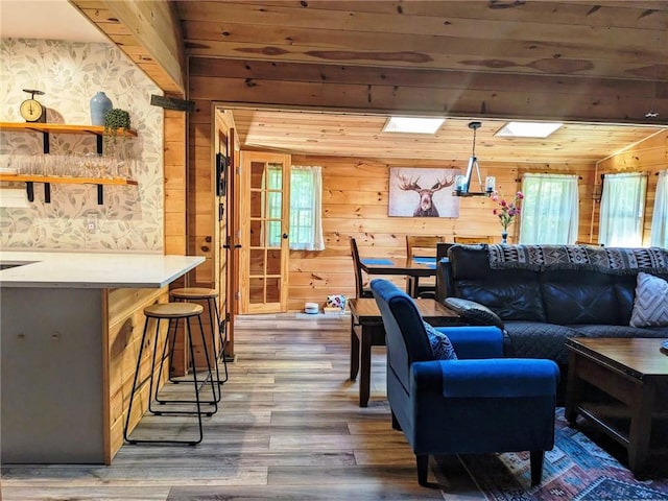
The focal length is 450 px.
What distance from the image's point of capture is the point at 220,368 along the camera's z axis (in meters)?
3.57

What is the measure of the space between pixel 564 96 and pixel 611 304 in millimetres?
1723

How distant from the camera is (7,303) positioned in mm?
2139

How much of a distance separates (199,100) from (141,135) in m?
0.50

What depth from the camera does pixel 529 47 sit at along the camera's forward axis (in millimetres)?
3469

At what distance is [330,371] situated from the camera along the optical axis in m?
3.60

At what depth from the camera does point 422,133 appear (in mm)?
5238

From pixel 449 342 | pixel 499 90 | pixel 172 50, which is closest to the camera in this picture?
pixel 449 342

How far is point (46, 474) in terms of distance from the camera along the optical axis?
82.9 inches

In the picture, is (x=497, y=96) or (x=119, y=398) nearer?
(x=119, y=398)

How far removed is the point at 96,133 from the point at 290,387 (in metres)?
2.30

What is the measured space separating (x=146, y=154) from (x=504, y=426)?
115 inches

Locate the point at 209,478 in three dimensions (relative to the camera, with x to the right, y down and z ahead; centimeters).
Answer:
(-59, 107, 210)

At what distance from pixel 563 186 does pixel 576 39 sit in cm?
330

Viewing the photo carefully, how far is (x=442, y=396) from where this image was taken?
6.48 feet

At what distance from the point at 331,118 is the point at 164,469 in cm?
370

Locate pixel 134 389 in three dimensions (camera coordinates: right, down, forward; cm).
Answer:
(-111, 77, 248)

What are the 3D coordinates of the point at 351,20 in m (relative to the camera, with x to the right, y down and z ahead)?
(0.12, -1.62, 3.15)

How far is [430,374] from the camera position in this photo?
1961 mm

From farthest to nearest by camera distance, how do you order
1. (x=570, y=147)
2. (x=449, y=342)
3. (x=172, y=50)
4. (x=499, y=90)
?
(x=570, y=147) > (x=499, y=90) > (x=172, y=50) > (x=449, y=342)

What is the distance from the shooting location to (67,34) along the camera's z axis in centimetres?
313

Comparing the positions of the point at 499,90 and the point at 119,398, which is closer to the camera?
the point at 119,398

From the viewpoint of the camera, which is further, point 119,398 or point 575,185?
point 575,185
